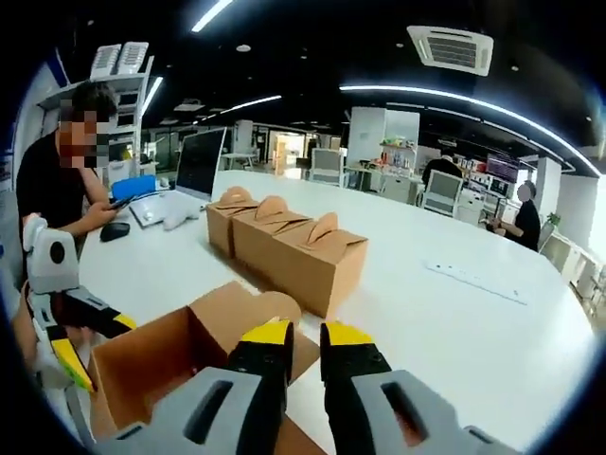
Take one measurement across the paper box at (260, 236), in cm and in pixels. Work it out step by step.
True size ~ 12.3 cm
Endpoints: (243, 263), (284, 202)
Size in pixels = sqrt((284 - 243)**2 + (263 - 202)**2) = 73 px
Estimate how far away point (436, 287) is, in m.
0.294
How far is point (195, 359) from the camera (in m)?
0.131
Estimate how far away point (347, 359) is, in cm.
6.8
